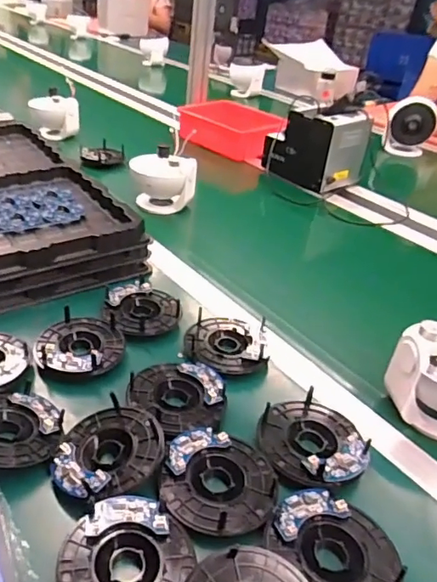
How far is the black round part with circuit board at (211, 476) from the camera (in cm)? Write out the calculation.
Edge pixels: (159, 484), (278, 485)
Real span ≈ 10.4 cm
Span in pixels = √((278 - 159)² + (485 - 484)²) = 119 px
Focal length ≈ 510 px
Depth = focal length × real span / span in pixels = 510 × 10.4 / 119 = 44.6 cm
